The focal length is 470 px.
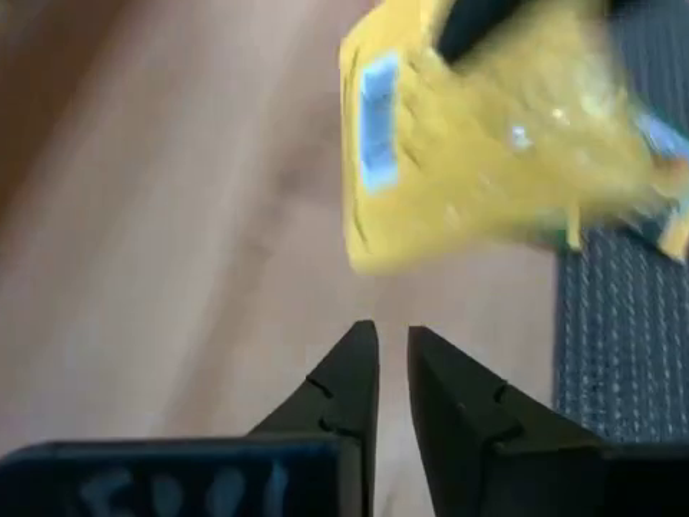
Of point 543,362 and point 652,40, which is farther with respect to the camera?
point 652,40

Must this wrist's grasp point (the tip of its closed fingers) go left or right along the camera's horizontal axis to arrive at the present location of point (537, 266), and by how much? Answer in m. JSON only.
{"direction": "right", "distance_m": 0.066}

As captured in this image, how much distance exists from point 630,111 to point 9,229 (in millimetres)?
272

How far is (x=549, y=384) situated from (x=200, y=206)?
144 millimetres

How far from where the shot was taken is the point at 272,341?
15.8cm

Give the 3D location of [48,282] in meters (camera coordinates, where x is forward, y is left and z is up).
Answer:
(0.153, 0.097, -0.008)

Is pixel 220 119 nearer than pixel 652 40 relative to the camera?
Yes

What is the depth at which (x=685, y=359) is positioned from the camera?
18.1 centimetres

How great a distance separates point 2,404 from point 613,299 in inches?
8.59

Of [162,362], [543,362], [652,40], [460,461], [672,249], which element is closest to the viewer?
[460,461]

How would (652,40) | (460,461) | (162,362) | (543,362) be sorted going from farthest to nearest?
(652,40), (543,362), (162,362), (460,461)

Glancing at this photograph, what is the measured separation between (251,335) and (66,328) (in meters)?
0.058

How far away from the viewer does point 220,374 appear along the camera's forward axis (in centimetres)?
15.1

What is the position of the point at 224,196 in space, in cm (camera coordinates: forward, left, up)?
(17.5, 4.5, 2.3)

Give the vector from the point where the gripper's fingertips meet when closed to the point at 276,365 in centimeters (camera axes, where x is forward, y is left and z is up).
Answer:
(4.6, 3.5, -1.6)

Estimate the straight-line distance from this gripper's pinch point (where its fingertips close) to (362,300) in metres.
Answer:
0.060

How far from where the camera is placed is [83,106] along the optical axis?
17.9 cm

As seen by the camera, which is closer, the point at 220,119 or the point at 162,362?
the point at 162,362

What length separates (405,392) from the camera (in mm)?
159

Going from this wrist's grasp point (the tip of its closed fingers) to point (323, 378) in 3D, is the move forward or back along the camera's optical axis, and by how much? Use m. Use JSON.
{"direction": "back", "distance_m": 0.033}

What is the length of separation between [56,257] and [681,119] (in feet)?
0.947

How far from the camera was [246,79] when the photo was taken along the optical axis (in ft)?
0.645

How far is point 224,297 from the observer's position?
16.0 centimetres

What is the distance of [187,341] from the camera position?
0.153 m

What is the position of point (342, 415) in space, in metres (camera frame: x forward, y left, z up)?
(0.064, 0.000, -0.022)

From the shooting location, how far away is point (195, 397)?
14.7 cm

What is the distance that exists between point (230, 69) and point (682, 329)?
0.217 metres
